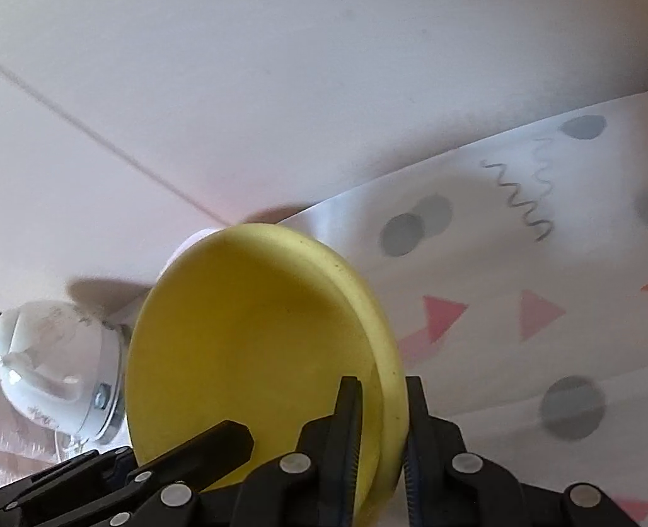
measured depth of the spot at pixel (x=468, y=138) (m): 0.259
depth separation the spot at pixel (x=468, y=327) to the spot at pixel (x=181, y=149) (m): 0.087
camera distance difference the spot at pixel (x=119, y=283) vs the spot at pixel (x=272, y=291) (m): 0.269
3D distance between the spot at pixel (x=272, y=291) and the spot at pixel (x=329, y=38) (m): 0.156
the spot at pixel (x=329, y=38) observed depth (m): 0.203
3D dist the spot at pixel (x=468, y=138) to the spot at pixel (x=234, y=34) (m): 0.177
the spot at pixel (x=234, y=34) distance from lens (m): 0.199
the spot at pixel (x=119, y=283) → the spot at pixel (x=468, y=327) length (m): 0.395
